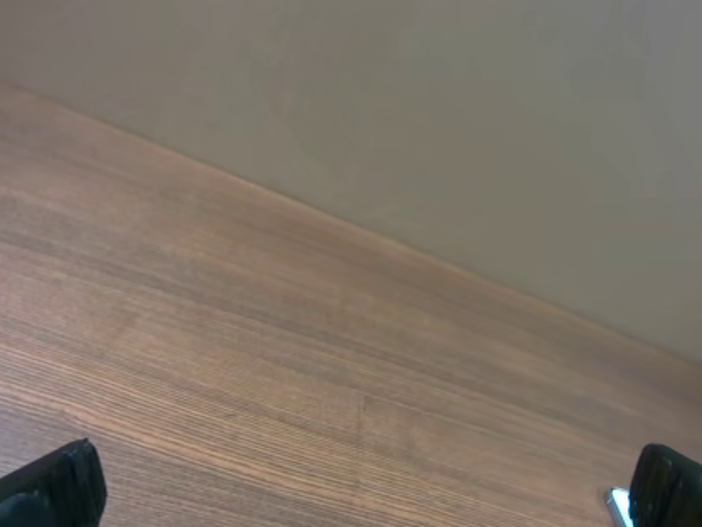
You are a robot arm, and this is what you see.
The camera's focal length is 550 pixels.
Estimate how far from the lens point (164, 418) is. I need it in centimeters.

30.5 cm.

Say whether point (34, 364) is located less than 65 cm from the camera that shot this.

Yes.

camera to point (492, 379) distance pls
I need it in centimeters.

46.9 cm.

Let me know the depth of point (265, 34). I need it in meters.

0.544 m.

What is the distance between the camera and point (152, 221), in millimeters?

471 mm.

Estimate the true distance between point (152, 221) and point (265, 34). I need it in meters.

0.219 m.

